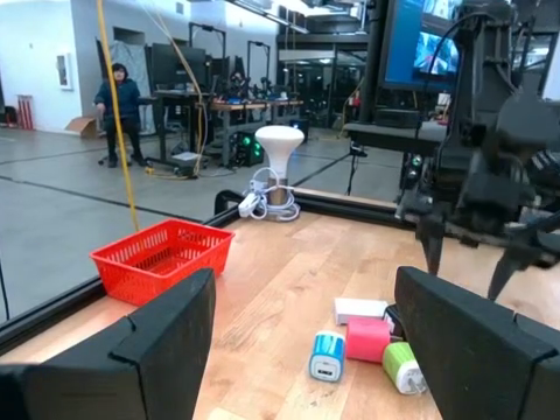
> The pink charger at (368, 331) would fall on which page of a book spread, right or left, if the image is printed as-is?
right
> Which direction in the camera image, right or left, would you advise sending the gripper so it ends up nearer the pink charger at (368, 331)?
right
